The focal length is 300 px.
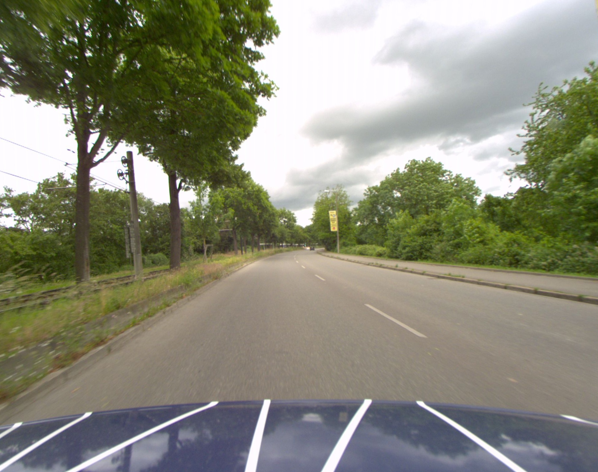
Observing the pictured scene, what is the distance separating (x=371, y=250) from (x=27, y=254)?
111 ft

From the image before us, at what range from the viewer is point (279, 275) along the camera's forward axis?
17842 mm

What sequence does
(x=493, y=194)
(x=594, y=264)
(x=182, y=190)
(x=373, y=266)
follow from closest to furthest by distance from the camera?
(x=594, y=264), (x=182, y=190), (x=373, y=266), (x=493, y=194)

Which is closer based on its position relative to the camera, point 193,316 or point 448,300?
point 193,316

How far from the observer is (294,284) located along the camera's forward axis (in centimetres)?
1349

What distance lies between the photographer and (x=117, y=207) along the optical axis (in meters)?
34.2

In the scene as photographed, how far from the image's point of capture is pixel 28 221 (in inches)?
948

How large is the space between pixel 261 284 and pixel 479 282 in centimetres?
864

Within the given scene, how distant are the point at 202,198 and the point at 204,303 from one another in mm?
15590

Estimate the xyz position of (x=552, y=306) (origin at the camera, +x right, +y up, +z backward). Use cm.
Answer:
(621, -177, -808)

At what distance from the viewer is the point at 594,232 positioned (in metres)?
14.1

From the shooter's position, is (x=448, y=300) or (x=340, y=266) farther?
(x=340, y=266)

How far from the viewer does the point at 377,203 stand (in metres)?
57.1

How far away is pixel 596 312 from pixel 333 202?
55.8 meters

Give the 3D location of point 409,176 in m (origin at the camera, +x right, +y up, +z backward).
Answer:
(16.08, 8.84, -47.39)

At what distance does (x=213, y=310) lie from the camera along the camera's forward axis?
8.11 m

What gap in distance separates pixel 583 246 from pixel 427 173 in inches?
1480

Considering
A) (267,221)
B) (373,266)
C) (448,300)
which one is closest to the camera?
(448,300)

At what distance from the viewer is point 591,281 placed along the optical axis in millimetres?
10473

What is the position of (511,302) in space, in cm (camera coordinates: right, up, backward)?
(570, -184, -874)

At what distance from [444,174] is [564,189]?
36000 millimetres

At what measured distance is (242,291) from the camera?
1165 cm

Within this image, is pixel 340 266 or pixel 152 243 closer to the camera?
pixel 340 266
